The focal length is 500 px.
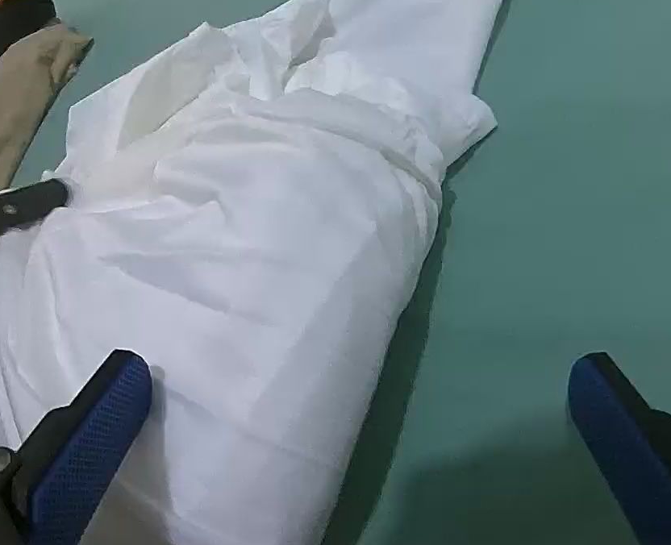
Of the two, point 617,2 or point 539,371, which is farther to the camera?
point 617,2

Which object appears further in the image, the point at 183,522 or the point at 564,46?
the point at 564,46

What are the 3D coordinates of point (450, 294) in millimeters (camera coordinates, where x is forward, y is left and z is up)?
(150, -35, -7)

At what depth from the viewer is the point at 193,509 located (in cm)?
10.3

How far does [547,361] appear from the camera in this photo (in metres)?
0.129

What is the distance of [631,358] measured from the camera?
11.8 cm

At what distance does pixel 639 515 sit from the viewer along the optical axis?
70 mm

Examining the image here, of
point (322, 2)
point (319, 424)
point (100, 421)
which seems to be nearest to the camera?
point (100, 421)

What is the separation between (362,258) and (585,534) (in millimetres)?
98

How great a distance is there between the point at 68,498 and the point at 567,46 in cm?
20.8

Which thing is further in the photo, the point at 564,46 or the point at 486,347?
the point at 564,46

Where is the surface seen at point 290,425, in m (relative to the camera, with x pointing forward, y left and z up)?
(0.110, 0.010, -0.035)

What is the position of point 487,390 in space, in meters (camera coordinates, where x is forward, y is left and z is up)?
(0.135, -0.043, -0.035)

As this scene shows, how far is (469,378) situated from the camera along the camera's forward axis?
138 mm

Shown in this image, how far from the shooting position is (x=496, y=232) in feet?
0.493

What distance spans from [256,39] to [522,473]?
0.206 m

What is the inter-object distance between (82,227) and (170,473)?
0.306 ft

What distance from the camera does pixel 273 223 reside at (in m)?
0.126

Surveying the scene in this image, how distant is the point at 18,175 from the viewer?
34.8 cm

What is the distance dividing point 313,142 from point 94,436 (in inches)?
3.71

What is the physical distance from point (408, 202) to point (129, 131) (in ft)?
0.523

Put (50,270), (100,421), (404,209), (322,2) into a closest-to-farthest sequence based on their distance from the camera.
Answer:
(100,421) → (404,209) → (50,270) → (322,2)

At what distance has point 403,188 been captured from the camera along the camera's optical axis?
13.5 cm
